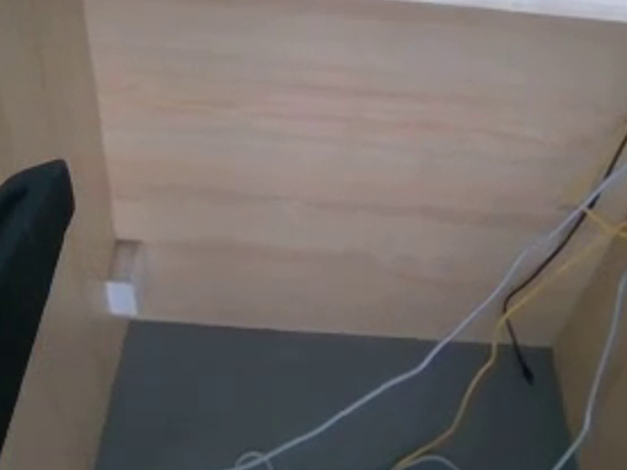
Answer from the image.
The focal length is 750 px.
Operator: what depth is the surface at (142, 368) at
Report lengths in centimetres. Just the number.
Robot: 125.4
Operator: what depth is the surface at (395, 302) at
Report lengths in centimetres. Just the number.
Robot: 126.3
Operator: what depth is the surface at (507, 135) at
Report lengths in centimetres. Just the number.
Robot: 100.4
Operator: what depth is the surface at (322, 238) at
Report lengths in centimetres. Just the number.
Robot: 115.0
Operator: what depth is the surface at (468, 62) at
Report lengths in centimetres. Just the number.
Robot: 92.4
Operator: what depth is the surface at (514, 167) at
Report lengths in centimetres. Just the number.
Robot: 104.5
